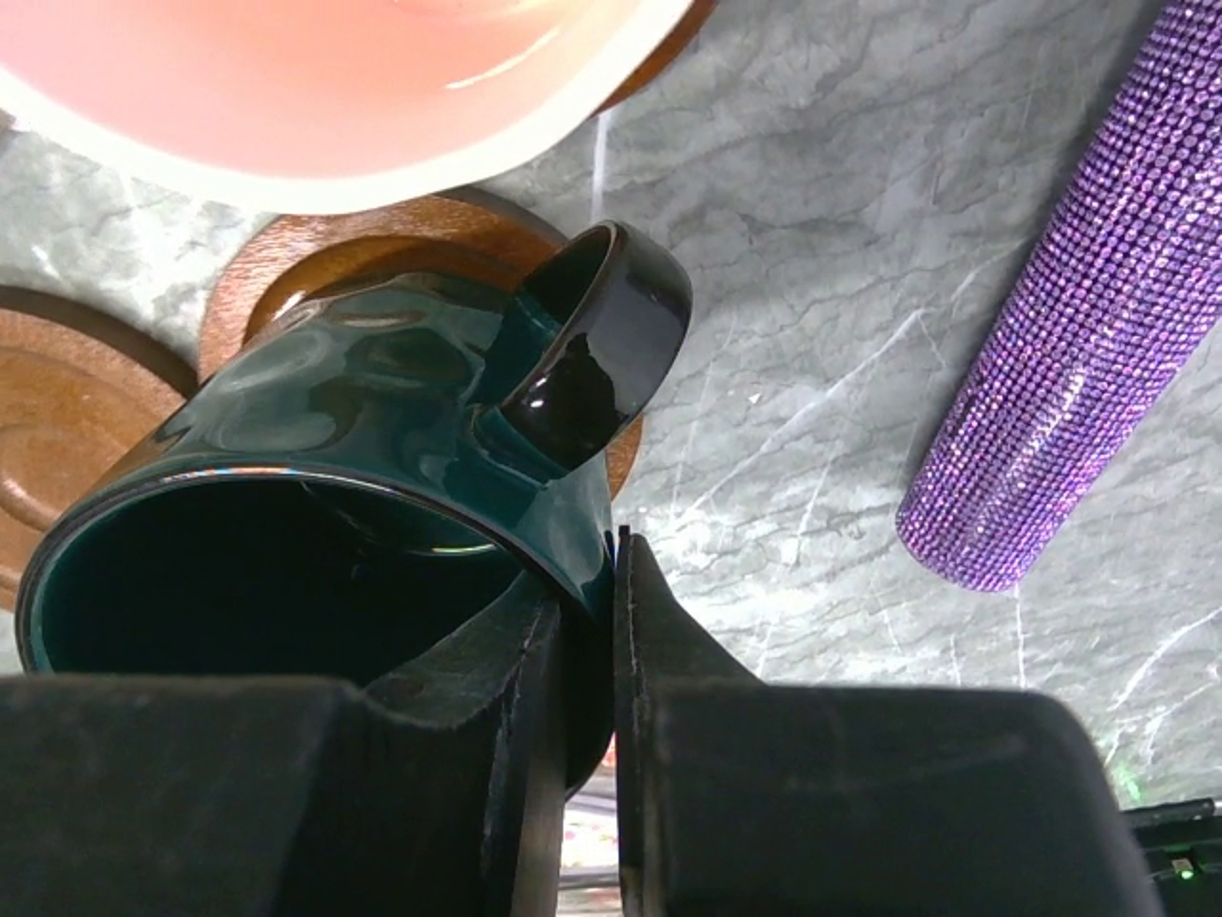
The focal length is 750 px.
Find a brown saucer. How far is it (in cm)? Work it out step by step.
Position in the image: (472, 234)
Edge pixels: (206, 308), (529, 214)
Apparent span = √((529 − 206)² + (308 − 214)²) = 336 px
Actual span ≈ 7.8 cm
Distance = focal length × actual span / apparent span = 750 × 7.8 / 336 = 17.4 cm
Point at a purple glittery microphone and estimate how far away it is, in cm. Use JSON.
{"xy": [1114, 300], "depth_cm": 15.7}
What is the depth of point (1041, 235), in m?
0.18
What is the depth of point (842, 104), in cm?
16.1
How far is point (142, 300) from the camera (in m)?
0.18
